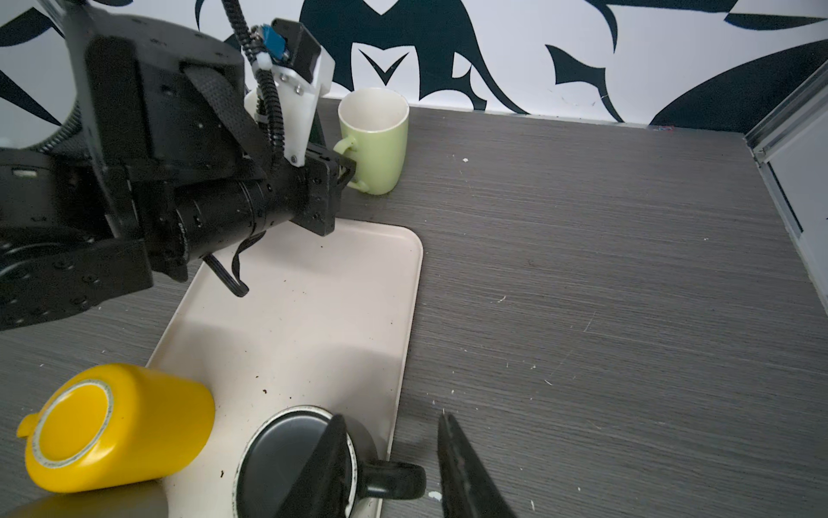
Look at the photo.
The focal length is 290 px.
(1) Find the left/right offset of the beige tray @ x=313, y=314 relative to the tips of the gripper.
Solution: left 91 mm
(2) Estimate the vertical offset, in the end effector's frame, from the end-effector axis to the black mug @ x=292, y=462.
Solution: down 106 mm
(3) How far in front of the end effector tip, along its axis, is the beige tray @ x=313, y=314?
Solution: approximately 214 mm
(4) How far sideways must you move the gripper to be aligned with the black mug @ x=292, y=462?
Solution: left 65 mm
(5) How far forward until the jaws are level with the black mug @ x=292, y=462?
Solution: approximately 52 mm
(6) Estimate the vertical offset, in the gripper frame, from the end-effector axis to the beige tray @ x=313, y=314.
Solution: down 114 mm
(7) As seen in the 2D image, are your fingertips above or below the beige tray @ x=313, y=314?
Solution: below
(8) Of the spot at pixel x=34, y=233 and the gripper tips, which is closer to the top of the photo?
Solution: the spot at pixel x=34, y=233
